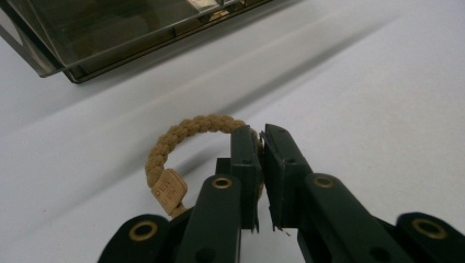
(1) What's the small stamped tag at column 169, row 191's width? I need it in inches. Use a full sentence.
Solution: To fit around the small stamped tag at column 169, row 191, the fingers should spread 0.5 inches.
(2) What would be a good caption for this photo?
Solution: A dark gripper closes on a braided brown loop above a pale surface.
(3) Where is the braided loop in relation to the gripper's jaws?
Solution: The braided loop is between the tips of the gripper's jaws, with most of it sticking out to the left.
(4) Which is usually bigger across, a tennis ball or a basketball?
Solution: A basketball is usually much bigger across than a tennis ball.
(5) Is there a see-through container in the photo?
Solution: Yes, there is.
